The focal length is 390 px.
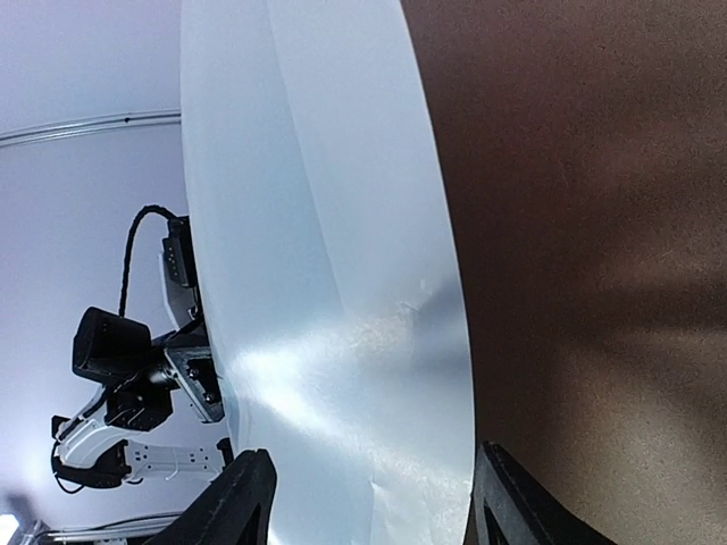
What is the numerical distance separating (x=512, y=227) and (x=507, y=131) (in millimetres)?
37

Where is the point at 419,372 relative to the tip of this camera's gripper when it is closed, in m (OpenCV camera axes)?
(0.021, -0.009, 0.065)

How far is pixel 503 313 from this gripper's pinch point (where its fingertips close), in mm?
84

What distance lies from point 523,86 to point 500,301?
0.274 ft

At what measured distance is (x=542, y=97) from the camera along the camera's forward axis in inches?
4.54

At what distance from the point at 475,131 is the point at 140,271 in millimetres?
872

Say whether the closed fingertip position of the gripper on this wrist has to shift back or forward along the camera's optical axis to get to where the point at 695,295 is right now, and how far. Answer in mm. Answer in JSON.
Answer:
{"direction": "back", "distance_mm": 17}

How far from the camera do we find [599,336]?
0.352ft

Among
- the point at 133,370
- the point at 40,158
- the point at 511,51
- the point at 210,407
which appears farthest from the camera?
the point at 40,158

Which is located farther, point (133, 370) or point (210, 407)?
point (133, 370)

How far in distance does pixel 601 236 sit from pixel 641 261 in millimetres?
16

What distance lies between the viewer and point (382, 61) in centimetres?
15.9

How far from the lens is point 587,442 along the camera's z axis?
0.365ft

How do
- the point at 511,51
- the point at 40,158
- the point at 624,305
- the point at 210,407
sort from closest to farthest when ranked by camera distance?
the point at 624,305
the point at 511,51
the point at 210,407
the point at 40,158

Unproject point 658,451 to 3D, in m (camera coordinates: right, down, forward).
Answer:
(0.089, 0.055, 0.086)

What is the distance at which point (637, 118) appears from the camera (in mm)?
85

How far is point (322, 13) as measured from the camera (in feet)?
0.562

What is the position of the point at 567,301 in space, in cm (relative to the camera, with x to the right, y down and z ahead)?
(6.8, 1.0, 11.8)

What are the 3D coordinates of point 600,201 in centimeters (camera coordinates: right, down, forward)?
(7.2, -2.1, 10.2)

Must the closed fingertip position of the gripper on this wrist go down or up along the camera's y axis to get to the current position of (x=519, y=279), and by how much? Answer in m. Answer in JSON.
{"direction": "up", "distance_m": 0.049}

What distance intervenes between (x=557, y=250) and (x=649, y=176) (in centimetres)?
4.2

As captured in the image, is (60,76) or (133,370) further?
(60,76)

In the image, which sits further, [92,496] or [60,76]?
[92,496]

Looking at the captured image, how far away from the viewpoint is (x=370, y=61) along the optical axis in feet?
0.529

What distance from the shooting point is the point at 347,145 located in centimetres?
16.9

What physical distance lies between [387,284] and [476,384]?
0.062 m

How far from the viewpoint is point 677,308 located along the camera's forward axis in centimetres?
8.2
